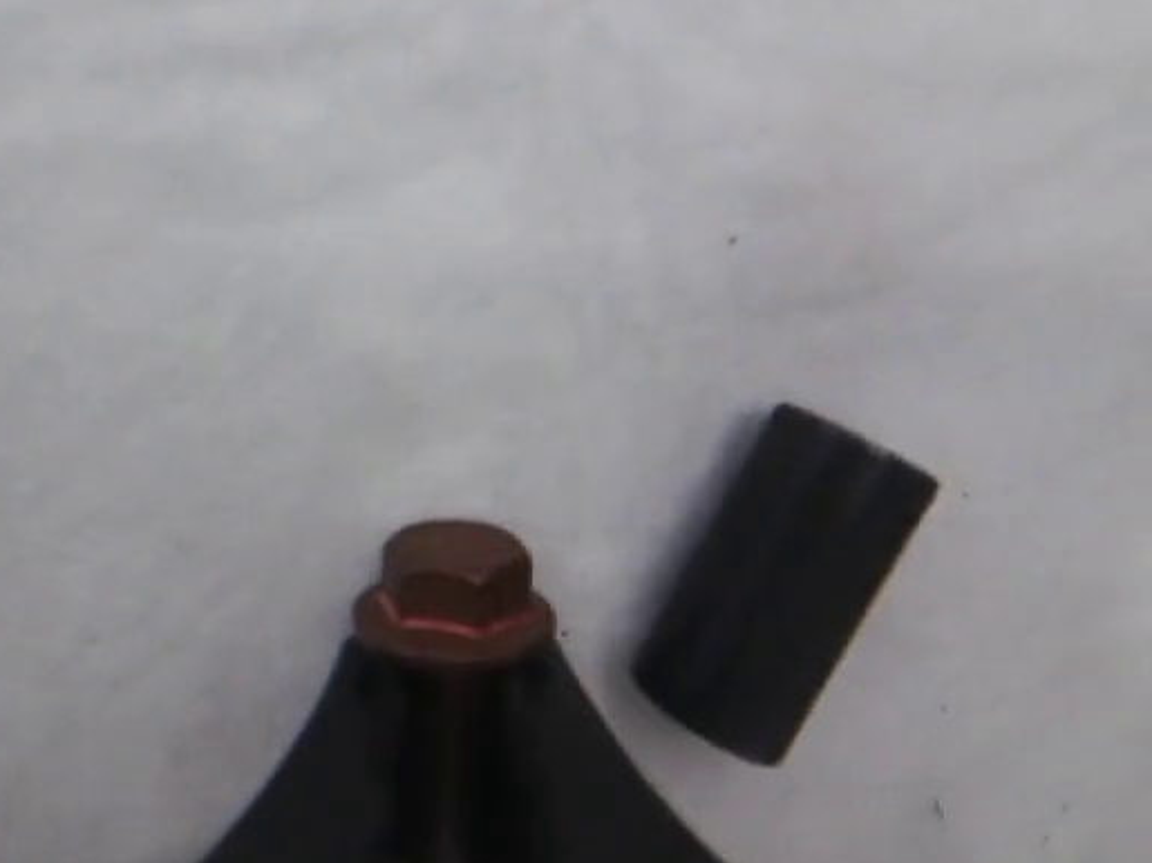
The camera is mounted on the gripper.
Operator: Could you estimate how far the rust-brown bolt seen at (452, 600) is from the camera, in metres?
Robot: 0.107 metres.
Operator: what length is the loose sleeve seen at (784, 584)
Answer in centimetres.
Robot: Roughly 3.5 centimetres at its longest.
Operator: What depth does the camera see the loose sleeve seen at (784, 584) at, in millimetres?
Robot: The camera is 111 millimetres from the loose sleeve seen at (784, 584).
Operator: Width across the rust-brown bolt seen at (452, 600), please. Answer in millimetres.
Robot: Approximately 19 millimetres.
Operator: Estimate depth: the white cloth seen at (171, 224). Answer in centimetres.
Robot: 10.9 centimetres or so.
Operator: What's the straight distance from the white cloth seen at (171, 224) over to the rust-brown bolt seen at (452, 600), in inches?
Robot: I'd say 1.8 inches.
